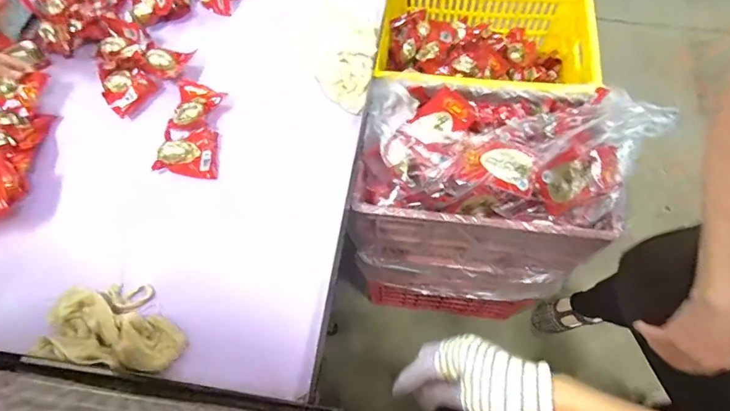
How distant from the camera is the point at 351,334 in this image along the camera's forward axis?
1403mm

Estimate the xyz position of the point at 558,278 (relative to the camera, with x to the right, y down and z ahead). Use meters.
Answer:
(0.431, 0.162, 0.924)

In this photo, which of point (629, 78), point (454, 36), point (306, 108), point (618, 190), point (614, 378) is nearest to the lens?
point (618, 190)

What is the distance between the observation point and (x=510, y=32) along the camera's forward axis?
1.058 m

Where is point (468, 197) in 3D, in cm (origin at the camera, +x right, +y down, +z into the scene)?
(17.9, -1.3, 71.9)

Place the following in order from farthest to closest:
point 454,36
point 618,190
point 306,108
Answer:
1. point 454,36
2. point 306,108
3. point 618,190

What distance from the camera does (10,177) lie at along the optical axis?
0.727 metres

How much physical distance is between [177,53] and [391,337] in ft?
3.351

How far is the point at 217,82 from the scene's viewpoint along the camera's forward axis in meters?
0.870

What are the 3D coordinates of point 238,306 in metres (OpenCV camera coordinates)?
(-0.221, 0.179, 0.737)

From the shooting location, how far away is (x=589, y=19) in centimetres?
93.1

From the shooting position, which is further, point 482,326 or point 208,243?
point 482,326

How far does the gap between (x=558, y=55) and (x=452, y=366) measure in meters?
0.962

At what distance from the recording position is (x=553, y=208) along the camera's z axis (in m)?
0.729

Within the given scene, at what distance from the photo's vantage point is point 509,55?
3.369 feet

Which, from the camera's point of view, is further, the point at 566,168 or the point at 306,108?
the point at 306,108

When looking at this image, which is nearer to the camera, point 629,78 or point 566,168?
point 566,168

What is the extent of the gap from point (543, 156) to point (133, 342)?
72.1 cm

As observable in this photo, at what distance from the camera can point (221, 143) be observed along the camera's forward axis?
0.787 m

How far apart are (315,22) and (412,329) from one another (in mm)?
994

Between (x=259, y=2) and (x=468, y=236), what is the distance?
69.6 cm

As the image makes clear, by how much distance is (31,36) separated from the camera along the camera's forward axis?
2.934 feet

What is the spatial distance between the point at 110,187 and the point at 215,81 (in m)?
0.292
